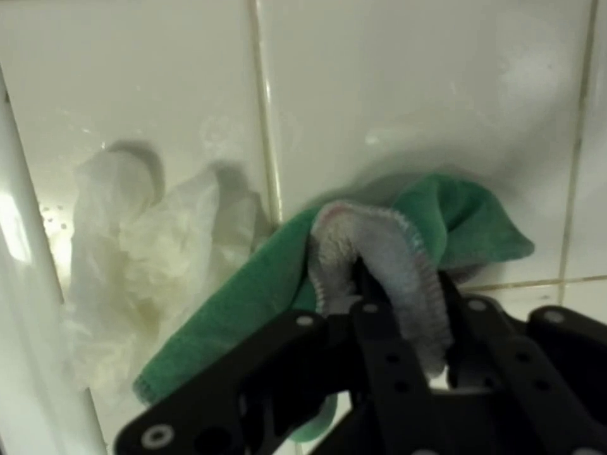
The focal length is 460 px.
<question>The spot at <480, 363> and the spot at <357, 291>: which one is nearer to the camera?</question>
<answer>The spot at <480, 363></answer>
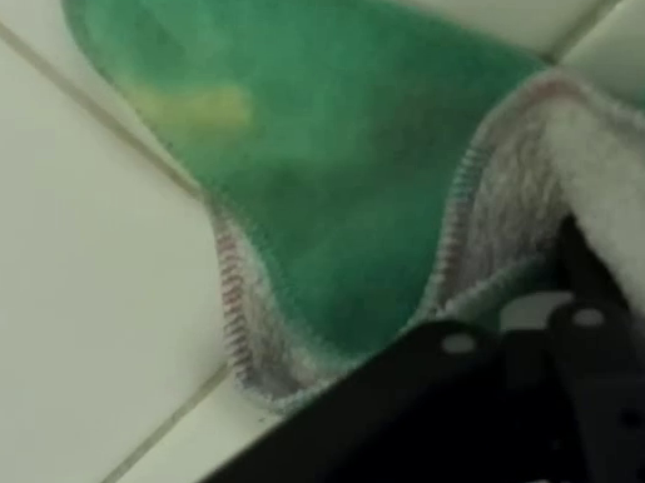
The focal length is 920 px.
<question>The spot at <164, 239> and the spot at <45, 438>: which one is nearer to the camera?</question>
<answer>The spot at <164, 239></answer>
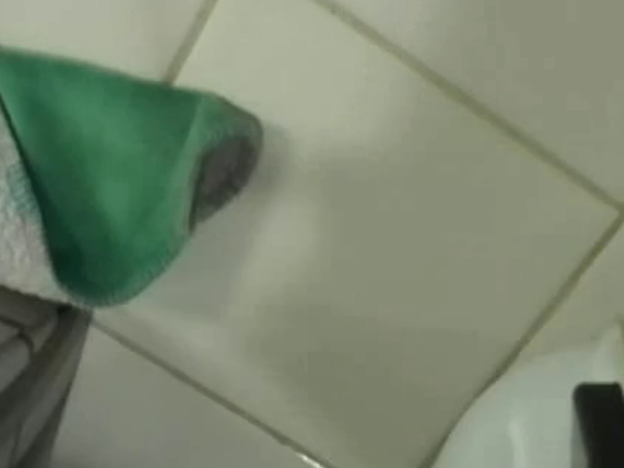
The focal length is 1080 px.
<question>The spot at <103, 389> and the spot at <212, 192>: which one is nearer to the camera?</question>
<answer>The spot at <212, 192></answer>
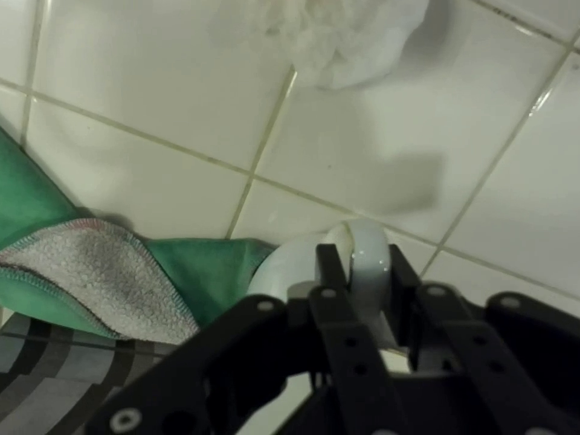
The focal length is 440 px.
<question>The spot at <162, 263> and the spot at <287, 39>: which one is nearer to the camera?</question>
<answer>The spot at <287, 39></answer>
